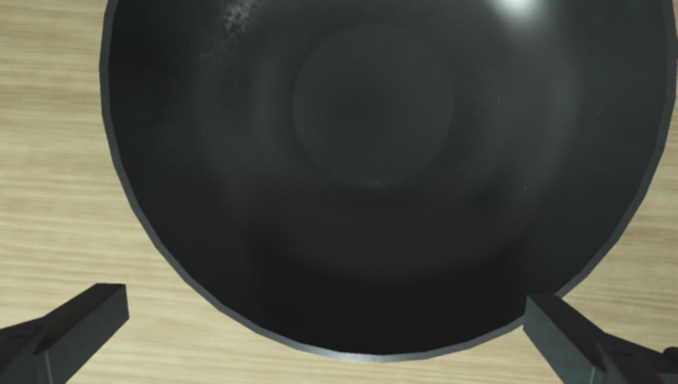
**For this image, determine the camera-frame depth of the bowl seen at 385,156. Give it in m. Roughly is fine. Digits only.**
0.19

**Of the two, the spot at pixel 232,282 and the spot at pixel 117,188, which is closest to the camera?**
spot at pixel 232,282

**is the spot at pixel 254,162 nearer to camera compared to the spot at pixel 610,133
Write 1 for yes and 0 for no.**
0

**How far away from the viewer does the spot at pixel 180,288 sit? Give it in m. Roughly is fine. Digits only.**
0.21

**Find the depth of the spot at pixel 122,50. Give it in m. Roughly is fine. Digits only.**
0.13

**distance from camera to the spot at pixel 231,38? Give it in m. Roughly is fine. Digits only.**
0.17

